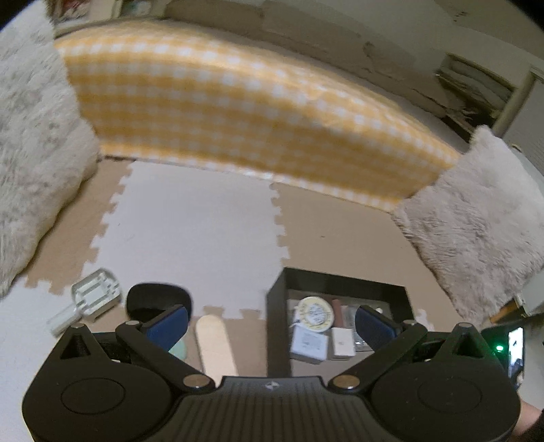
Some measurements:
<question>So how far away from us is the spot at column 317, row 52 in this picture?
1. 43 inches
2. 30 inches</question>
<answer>1</answer>
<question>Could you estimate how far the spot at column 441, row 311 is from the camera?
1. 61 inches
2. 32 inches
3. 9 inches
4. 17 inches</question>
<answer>4</answer>
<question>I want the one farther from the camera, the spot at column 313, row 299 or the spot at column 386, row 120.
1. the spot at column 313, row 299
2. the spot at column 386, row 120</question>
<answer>2</answer>
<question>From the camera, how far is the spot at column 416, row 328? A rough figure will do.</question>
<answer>3 inches</answer>
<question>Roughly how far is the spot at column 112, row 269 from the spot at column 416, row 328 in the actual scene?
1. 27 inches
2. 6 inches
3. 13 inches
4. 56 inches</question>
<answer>3</answer>
